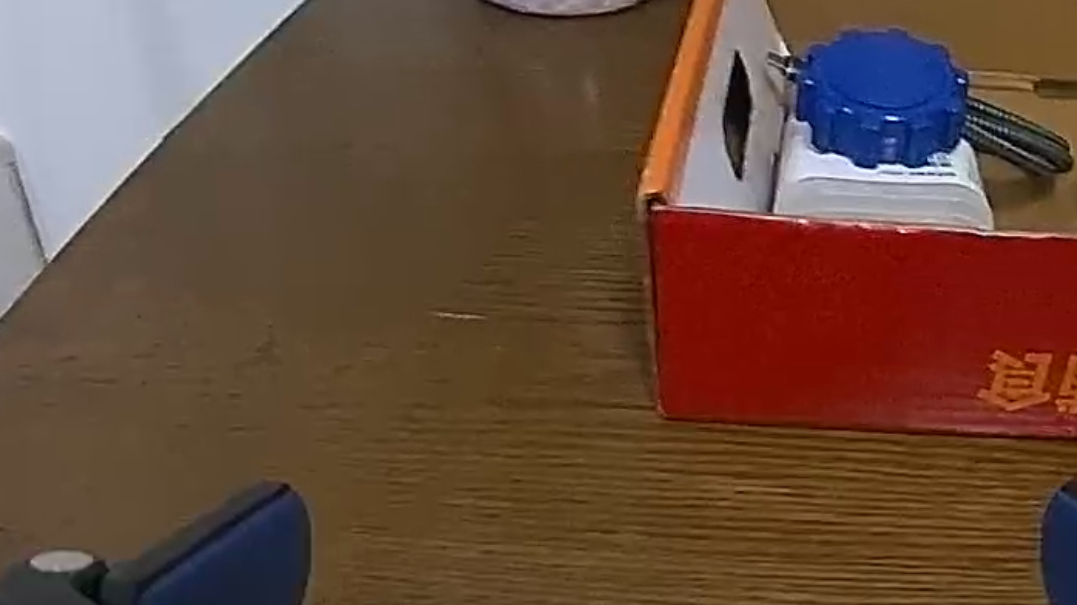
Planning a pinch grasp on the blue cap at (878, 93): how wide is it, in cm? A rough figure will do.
5
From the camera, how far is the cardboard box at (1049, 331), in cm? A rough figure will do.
28
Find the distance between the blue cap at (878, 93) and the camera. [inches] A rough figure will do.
14
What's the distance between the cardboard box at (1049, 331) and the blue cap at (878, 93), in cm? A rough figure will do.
10
